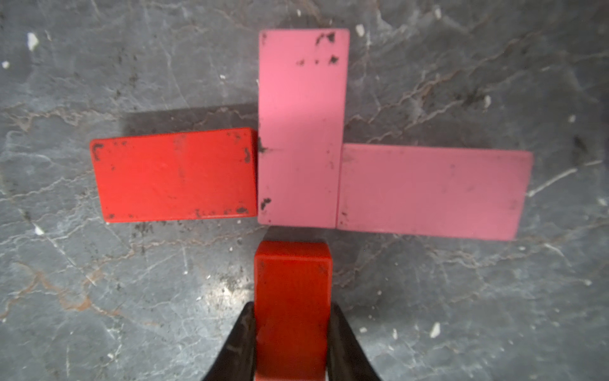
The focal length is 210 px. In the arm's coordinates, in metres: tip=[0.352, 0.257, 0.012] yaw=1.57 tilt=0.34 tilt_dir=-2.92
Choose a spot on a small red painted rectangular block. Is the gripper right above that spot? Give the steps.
Small red painted rectangular block: pixel (291, 289)
Where the gripper would land: (294, 312)
Error right in the picture ≈ 0.000 m
Error up in the picture ≈ 0.018 m
Picture right, in the arm's axes = (cos(yaw), sin(yaw)) = (cos(1.57), sin(1.57)) = (0.001, 1.000)
Picture up, in the arm's axes = (-sin(yaw), cos(yaw)) = (-1.000, 0.001)
Move = error right * picture right + error up * picture up = 0.000 * (0.001, 1.000) + 0.018 * (-1.000, 0.001) = (-0.018, 0.000) m
Goal = tip + move = (0.352, 0.257) + (-0.018, 0.000) = (0.334, 0.257) m
Length of the move = sqrt((-0.018)^2 + 0.000^2) = 0.018 m
Lined up (within 0.02 m)? 0.018 < 0.02, so yes
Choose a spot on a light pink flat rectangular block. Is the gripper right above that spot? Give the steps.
Light pink flat rectangular block: pixel (301, 132)
Where the gripper would land: (294, 312)
Error right in the picture ≈ 0.003 m
Error up in the picture ≈ 0.072 m
Picture right, in the arm's axes = (cos(yaw), sin(yaw)) = (cos(1.57), sin(1.57)) = (0.001, 1.000)
Picture up, in the arm's axes = (-sin(yaw), cos(yaw)) = (-1.000, 0.001)
Move = error right * picture right + error up * picture up = 0.003 * (0.001, 1.000) + 0.072 * (-1.000, 0.001) = (-0.072, 0.003) m
Goal = tip + move = (0.352, 0.257) + (-0.072, 0.003) = (0.280, 0.260) m
Length of the move = sqrt((-0.072)^2 + 0.003^2) = 0.072 m
Lined up (within 0.02 m)? 0.072 >= 0.02, so no
